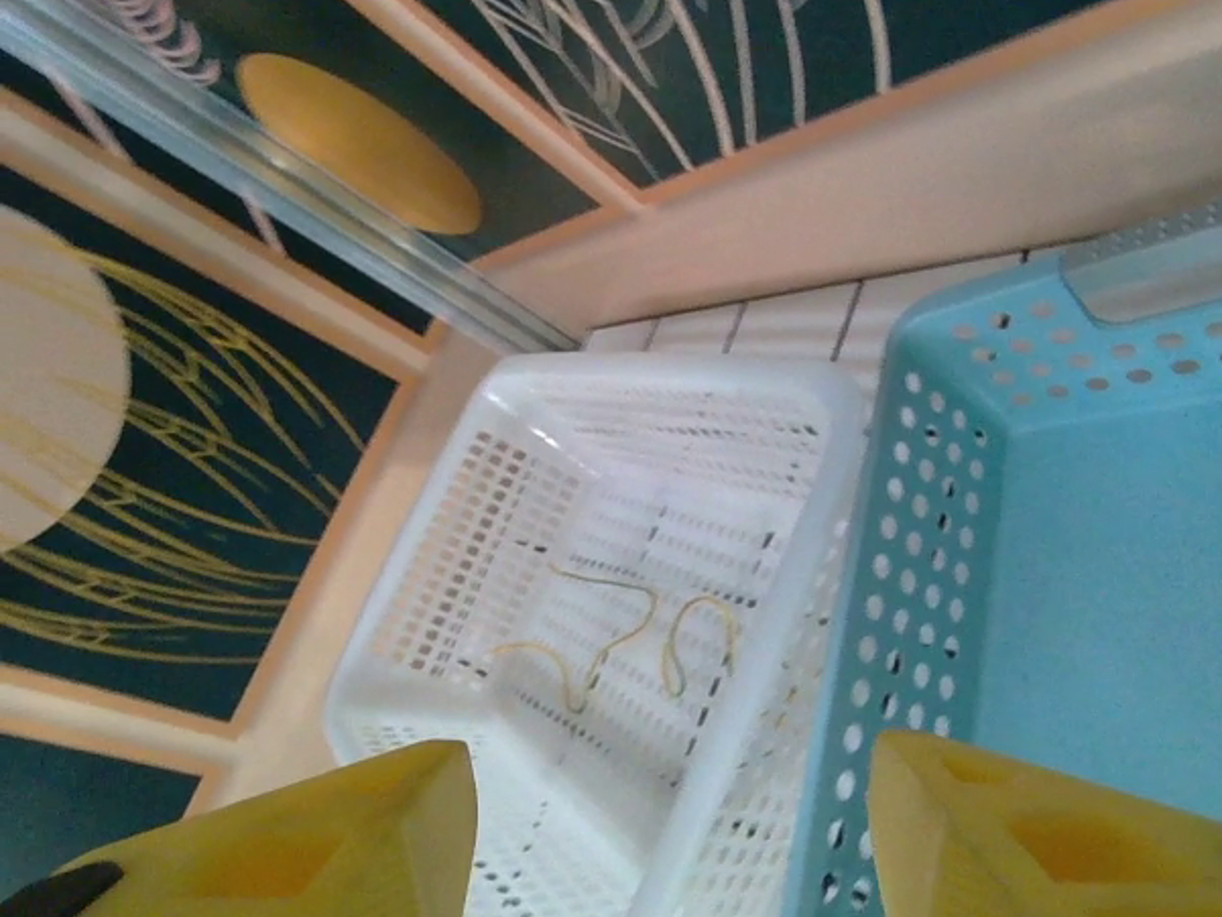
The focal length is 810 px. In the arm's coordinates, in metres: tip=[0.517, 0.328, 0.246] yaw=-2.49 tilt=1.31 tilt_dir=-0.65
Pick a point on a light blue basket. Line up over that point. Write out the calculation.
Light blue basket: at (1072, 590)
Going straight down, the gripper lands: below the image
Gap right in the image ≈ -0.001 m
Gap up in the image ≈ 0.130 m
Image right, in the arm's axes = (cos(yaw), sin(yaw)) = (cos(-2.49), sin(-2.49)) = (-0.795, -0.606)
Image up, in the arm's axes = (-sin(yaw), cos(yaw)) = (0.606, -0.795)
Move = gap right · image right + gap up · image up = -0.001 · (-0.795, -0.606) + 0.130 · (0.606, -0.795) = (0.080, -0.103) m
Goal = tip + move = (0.517, 0.328) + (0.080, -0.103) = (0.597, 0.225) m
Length of the move = √(0.080² + (-0.103)²) = 0.130 m
Lined up before moving (within 0.02 m)? 0.130 ≥ 0.02, so no
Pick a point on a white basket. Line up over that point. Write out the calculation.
White basket: at (684, 478)
Going straight down, the gripper lands: below the image
Gap right in the image ≈ -0.180 m
Gap up in the image ≈ 0.293 m
Image right, in the arm's axes = (cos(yaw), sin(yaw)) = (cos(-2.49), sin(-2.49)) = (-0.795, -0.606)
Image up, in the arm's axes = (-sin(yaw), cos(yaw)) = (0.606, -0.795)
Move = gap right · image right + gap up · image up = -0.180 · (-0.795, -0.606) + 0.293 · (0.606, -0.795) = (0.321, -0.124) m
Goal = tip + move = (0.517, 0.328) + (0.321, -0.124) = (0.838, 0.204) m
Length of the move = √(0.321² + (-0.124)²) = 0.344 m
Lined up before moving (within 0.02 m)? 0.344 ≥ 0.02, so no
